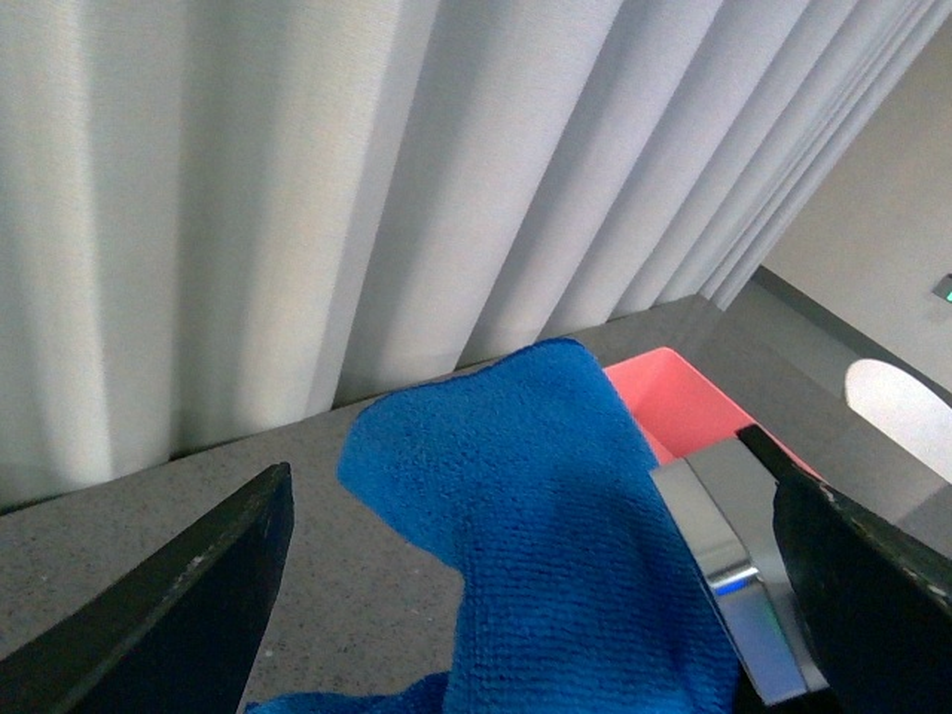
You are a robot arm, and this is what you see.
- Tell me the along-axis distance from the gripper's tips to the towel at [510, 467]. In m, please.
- About 0.043 m, forward only.
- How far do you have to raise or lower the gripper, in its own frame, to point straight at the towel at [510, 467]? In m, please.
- The gripper should go 0.031 m down.
